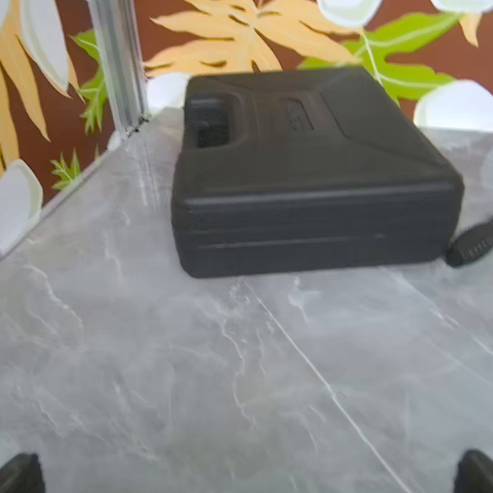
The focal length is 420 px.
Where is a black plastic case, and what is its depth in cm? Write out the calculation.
Pixel: (312, 181)
Opposite edges: (175, 178), (446, 160)
Size in pixels = √((446 − 175)² + (178 − 160)²) = 272 px
Actual size ≈ 17.4 cm
Distance = focal length × actual size / size in pixels = 420 × 17.4 / 272 = 26.9 cm
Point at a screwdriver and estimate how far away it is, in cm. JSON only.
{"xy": [479, 238], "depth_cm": 29.0}
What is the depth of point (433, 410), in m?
0.212
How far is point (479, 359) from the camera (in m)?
0.234
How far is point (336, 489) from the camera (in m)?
0.186
